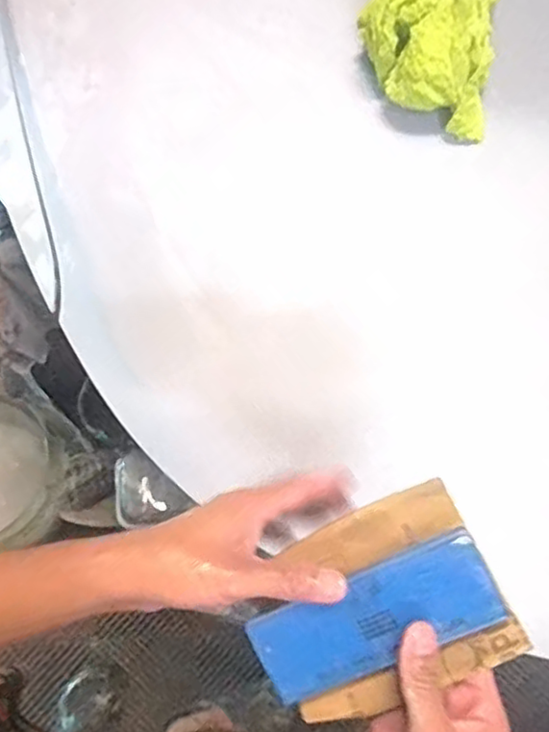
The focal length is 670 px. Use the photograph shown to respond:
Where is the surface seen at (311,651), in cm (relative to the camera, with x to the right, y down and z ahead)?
(2.3, 17.2, 38.8)

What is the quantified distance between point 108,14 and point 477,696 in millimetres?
657

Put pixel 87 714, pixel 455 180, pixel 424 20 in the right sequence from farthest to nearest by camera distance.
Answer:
pixel 87 714 → pixel 455 180 → pixel 424 20

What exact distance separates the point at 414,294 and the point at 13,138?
46.1cm

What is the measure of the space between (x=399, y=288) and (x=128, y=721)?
0.992 metres

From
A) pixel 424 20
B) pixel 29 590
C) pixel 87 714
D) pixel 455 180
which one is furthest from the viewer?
pixel 87 714

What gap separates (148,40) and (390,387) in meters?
0.402

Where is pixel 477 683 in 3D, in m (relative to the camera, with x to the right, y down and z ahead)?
(0.117, 0.183, 0.372)

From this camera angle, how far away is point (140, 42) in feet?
2.177

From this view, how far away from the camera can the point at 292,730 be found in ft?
3.977

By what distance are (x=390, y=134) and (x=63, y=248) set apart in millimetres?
336

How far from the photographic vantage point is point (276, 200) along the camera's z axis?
671mm

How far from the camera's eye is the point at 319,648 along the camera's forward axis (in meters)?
0.387

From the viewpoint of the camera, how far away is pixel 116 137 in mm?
674

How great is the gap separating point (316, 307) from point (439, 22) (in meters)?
0.256

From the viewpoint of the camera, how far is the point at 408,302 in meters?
0.656

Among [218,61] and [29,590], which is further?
[218,61]

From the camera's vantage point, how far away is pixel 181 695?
121.5 centimetres

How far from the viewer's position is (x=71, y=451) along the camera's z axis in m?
1.161

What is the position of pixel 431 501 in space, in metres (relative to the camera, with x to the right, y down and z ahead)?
(0.095, 0.083, 0.403)

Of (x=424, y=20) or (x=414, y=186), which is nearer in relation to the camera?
(x=424, y=20)

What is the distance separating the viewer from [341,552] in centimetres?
41.0
